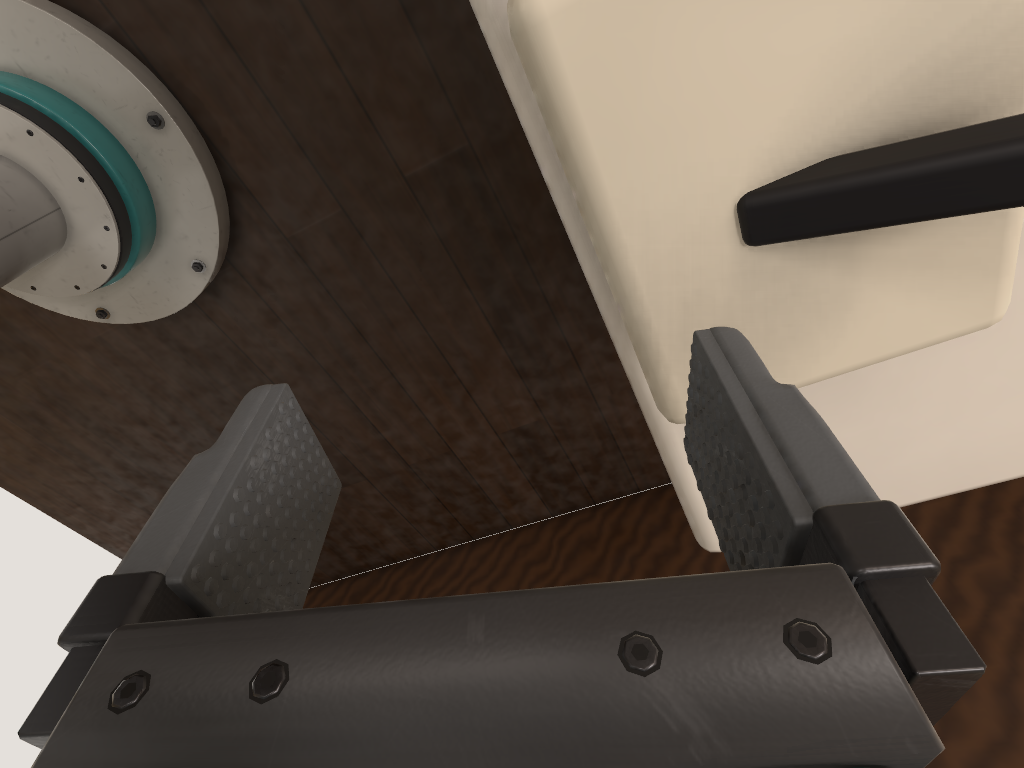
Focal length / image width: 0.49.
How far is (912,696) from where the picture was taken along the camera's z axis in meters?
0.050

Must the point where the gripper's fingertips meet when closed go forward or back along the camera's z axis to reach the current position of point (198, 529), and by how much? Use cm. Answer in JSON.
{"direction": "back", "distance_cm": 4.0}

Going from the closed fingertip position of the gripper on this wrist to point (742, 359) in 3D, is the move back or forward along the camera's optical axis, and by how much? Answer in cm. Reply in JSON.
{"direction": "back", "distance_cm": 2.8}

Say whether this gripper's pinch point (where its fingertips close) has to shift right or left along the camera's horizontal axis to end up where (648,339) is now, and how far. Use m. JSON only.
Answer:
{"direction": "right", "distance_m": 0.042}

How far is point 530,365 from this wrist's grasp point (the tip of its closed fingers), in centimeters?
102.8

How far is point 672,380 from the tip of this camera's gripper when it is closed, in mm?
58

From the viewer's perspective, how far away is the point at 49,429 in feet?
4.161

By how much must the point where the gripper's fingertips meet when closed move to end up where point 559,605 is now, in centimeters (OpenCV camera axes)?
(1.0, 1.9, -6.8)

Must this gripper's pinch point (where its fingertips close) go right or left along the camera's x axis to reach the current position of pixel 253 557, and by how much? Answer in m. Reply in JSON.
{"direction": "left", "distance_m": 0.047}

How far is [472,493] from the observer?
143.2cm

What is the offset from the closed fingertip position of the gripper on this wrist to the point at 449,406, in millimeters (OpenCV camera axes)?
(-145, 45, 1100)

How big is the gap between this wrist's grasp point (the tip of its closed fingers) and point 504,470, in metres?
1.263

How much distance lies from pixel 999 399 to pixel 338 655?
319 mm

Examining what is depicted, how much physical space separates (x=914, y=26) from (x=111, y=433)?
1.602 meters

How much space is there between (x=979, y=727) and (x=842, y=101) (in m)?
1.163

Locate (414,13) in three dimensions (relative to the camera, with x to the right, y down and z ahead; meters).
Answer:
(-0.142, -0.541, 0.754)

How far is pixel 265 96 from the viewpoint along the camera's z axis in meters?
0.820

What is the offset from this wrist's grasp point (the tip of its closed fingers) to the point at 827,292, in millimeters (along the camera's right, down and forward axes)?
(87, -32, 5)

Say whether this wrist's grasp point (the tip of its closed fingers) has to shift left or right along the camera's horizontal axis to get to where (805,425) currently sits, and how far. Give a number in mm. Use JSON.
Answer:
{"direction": "right", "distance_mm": 53}

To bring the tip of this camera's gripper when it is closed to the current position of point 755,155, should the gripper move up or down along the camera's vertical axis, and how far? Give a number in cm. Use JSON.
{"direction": "up", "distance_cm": 5.9}
